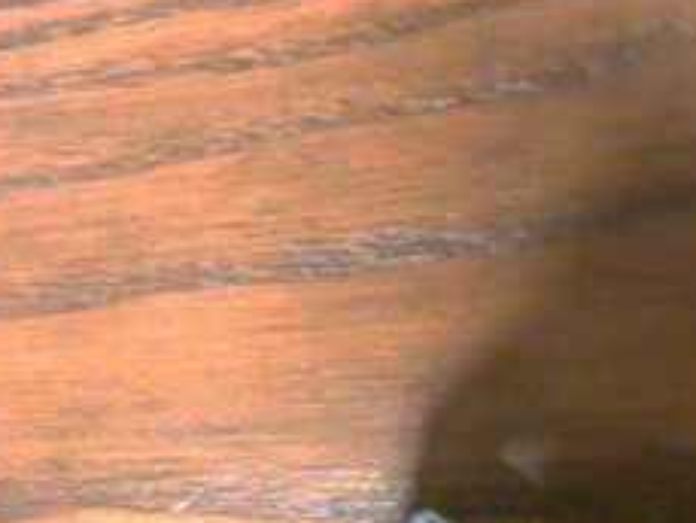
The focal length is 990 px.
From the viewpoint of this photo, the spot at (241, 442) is 12.5 cm away.
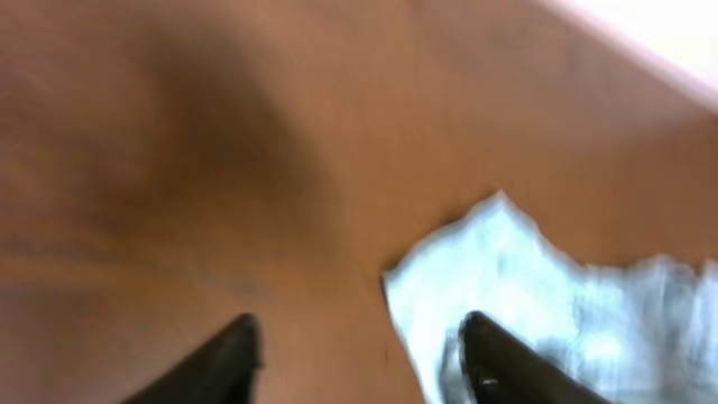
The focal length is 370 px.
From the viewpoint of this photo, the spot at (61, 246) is 15.4 cm away.
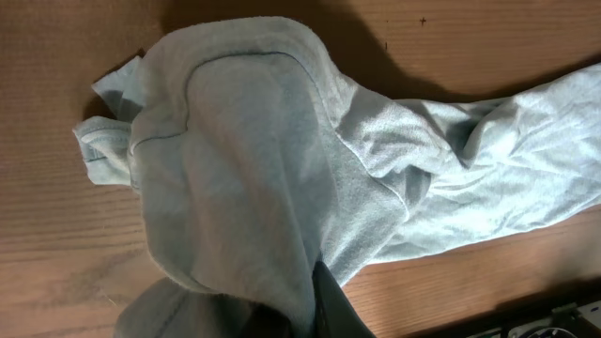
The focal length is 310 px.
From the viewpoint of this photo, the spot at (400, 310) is 36.6 cm away.
